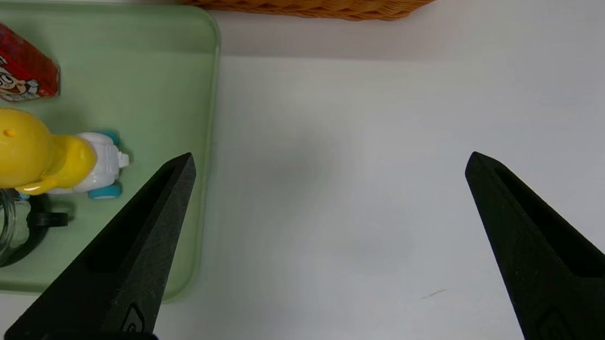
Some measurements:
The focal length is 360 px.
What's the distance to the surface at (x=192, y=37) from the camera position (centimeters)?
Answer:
33.8 centimeters.
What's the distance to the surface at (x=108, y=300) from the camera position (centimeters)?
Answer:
6.4 centimeters.
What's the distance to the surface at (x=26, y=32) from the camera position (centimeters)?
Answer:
34.3 centimeters.
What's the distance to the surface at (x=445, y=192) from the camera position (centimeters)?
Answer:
30.9 centimeters.
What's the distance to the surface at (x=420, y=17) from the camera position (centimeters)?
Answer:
33.9 centimeters.
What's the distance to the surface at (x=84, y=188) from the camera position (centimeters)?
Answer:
28.4 centimeters.
